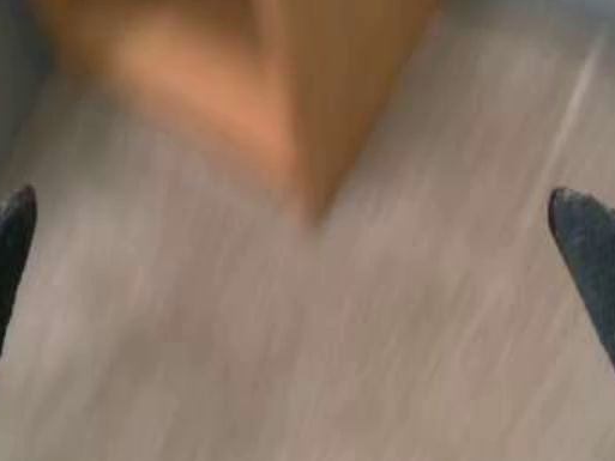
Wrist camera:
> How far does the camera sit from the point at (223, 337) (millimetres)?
around 610 mm
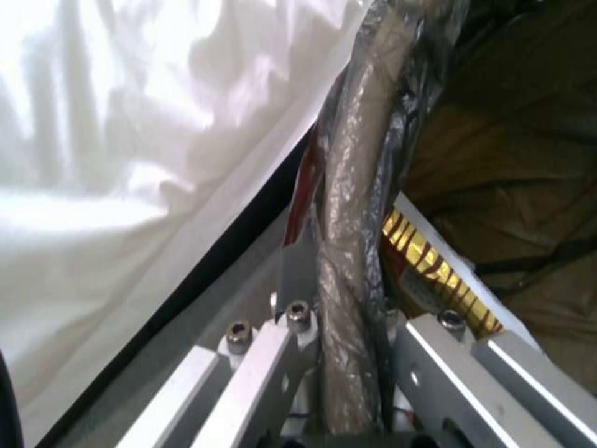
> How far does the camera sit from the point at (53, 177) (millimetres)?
around 186 mm
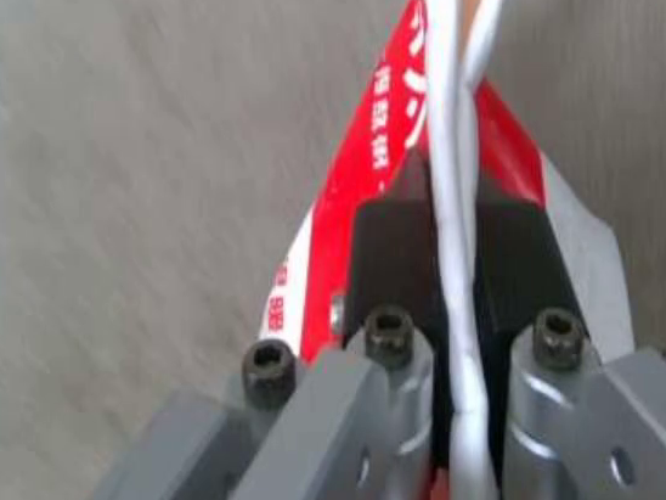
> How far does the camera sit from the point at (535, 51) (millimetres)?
around 212 mm
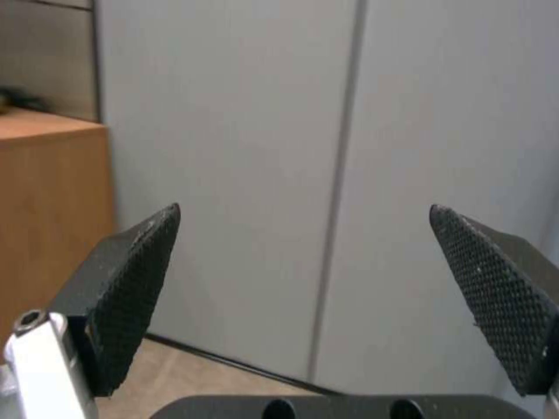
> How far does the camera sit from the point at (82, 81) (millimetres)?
around 701 mm
